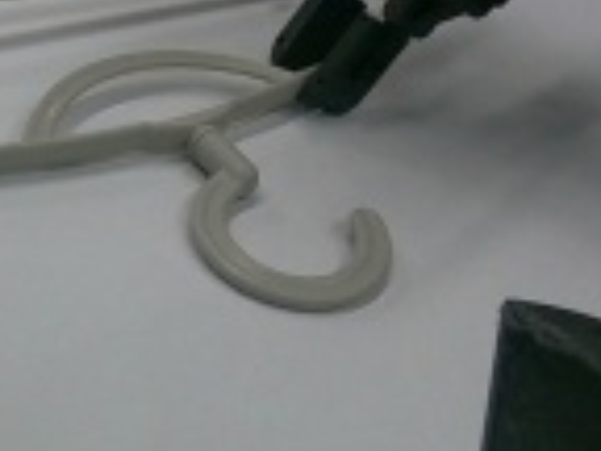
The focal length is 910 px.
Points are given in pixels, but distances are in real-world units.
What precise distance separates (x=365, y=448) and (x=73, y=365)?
8.0cm

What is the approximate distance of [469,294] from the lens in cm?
31.1

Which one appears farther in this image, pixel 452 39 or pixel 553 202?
pixel 452 39

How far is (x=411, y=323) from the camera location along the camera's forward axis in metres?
0.290

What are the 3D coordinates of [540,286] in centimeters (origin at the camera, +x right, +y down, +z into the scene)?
(7.8, 2.1, 32.6)

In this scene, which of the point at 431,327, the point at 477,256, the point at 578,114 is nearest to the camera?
the point at 431,327

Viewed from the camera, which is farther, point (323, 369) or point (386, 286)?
point (386, 286)

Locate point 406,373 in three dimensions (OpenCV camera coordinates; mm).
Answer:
(29, 43, 272)

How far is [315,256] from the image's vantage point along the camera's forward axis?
0.303m

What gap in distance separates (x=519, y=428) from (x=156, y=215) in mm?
211

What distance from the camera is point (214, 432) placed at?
0.233m

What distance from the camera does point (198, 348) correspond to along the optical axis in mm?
254

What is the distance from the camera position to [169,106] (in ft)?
1.154

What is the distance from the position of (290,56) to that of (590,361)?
0.299 metres

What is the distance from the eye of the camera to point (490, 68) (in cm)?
45.0

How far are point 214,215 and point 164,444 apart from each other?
93mm

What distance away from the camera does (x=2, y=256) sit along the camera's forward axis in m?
0.259

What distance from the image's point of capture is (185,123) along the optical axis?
0.326 metres

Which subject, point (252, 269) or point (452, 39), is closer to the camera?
point (252, 269)

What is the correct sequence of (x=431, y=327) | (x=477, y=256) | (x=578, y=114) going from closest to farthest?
(x=431, y=327) < (x=477, y=256) < (x=578, y=114)

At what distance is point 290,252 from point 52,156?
8.6 cm

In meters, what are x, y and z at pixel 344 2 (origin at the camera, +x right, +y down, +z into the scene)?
(0.015, -0.088, 0.380)

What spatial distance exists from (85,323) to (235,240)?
66 mm
